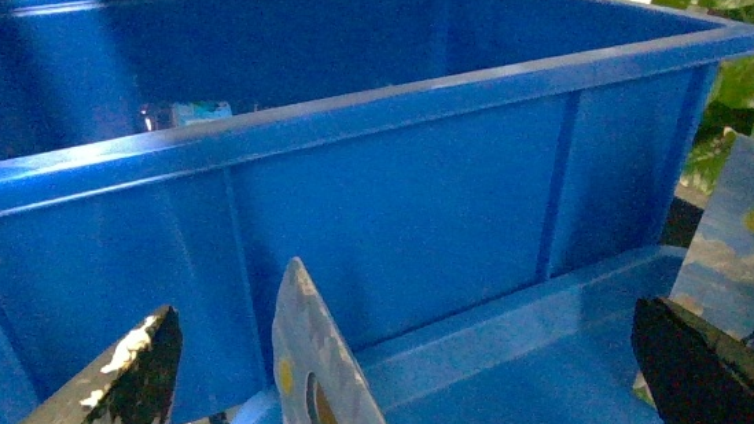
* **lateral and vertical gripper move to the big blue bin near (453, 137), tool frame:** right 3.7 cm, then down 4.6 cm
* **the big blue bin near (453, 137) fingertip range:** 18.7 cm
